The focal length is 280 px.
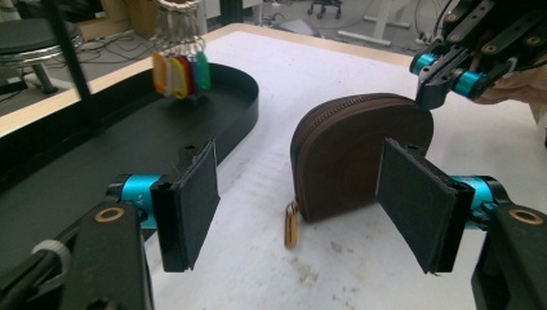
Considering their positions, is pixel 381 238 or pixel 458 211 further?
pixel 381 238

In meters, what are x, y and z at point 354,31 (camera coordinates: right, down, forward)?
(0.779, -1.193, 2.698)

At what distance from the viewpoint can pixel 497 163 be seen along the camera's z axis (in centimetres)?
27.7

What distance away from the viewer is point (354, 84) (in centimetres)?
39.7

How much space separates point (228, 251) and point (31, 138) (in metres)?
0.207

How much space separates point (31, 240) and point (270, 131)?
0.215m

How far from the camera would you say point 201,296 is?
16.8cm

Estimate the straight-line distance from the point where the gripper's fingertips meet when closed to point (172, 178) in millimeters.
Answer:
53

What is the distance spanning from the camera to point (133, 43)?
2.258m

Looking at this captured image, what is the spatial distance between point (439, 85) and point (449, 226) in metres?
0.129

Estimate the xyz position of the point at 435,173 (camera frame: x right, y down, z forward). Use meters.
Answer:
(0.045, 0.005, 0.078)

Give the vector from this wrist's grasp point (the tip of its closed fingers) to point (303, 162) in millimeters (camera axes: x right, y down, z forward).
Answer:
(10, -3, 72)

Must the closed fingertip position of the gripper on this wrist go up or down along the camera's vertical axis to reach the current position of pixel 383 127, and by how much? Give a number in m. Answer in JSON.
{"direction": "up", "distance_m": 0.026}

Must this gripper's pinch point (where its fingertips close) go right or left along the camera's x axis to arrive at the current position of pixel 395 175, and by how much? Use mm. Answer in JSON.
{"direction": "right", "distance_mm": 33}

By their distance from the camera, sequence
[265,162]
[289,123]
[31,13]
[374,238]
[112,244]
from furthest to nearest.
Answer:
[31,13]
[289,123]
[265,162]
[374,238]
[112,244]

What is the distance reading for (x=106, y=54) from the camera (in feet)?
6.718

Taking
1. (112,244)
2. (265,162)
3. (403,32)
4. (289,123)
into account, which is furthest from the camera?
(403,32)

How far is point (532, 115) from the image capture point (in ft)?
1.160

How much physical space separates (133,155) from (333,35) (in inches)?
104.52

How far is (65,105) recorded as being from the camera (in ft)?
1.152

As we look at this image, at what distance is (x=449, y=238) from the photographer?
0.072 m

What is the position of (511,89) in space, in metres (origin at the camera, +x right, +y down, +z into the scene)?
(0.194, -0.053, 0.227)

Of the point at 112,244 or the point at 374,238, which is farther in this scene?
the point at 374,238

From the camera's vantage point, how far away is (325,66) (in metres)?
0.445

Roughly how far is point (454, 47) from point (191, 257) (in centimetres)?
20.2

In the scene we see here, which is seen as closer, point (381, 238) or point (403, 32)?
point (381, 238)

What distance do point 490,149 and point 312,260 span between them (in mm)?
244
